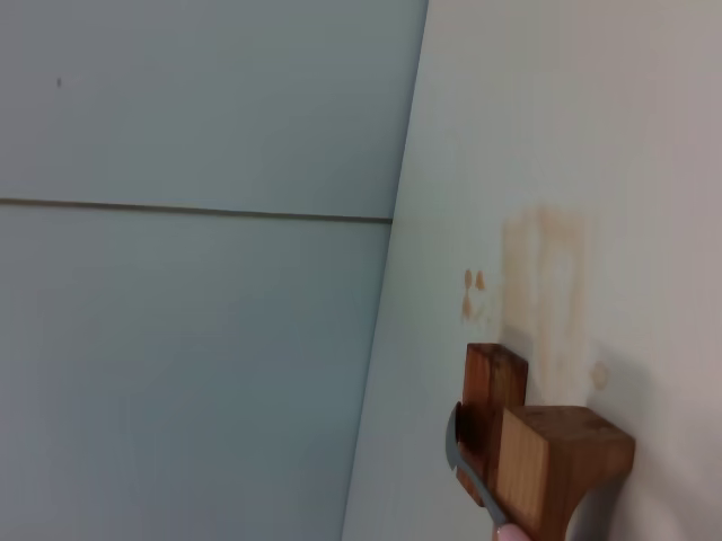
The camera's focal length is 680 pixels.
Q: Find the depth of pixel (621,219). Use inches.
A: about 8.8 inches
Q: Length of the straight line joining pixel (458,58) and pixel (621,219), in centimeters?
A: about 19.6 centimeters
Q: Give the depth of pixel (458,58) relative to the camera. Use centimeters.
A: about 38.8 centimeters
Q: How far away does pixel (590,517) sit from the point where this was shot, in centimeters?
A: about 23.4 centimeters
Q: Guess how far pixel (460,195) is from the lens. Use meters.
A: about 0.372 meters
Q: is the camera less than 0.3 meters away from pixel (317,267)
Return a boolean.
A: false
